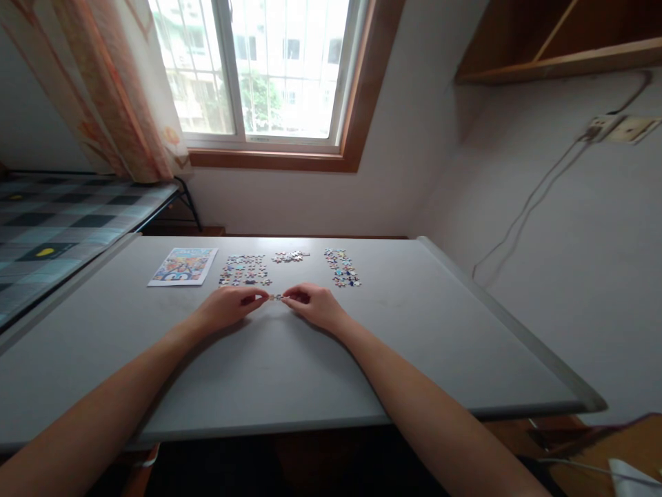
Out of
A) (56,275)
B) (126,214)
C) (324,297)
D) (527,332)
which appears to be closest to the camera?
(324,297)

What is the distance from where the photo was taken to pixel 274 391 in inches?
10.69

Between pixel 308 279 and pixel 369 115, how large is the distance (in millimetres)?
1080

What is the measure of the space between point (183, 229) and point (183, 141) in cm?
59.4

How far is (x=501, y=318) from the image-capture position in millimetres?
447

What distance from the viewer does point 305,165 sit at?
119.5 centimetres

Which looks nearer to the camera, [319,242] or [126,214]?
[319,242]

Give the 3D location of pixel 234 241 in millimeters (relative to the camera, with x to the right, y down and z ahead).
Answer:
(-262, -25, 563)

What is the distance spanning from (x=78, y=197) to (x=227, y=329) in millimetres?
1087

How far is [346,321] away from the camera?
1.080 feet

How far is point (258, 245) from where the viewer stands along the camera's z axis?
0.557m

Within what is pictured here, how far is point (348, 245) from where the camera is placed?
0.606 meters

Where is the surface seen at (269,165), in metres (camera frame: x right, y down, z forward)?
(-0.341, -0.603, 1.162)

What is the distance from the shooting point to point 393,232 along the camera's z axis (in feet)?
5.184

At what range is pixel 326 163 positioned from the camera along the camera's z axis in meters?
1.202

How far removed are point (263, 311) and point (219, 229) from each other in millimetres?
1217

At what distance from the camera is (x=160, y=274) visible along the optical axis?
42.4cm

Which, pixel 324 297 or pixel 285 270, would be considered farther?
pixel 285 270

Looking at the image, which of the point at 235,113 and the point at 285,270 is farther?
the point at 235,113

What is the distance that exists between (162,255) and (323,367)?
464 millimetres

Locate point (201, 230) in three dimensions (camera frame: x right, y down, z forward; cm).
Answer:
(-83.1, -15.5, 131.4)

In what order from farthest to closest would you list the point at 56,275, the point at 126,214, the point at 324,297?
1. the point at 126,214
2. the point at 56,275
3. the point at 324,297

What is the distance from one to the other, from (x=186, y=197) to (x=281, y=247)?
0.921 metres
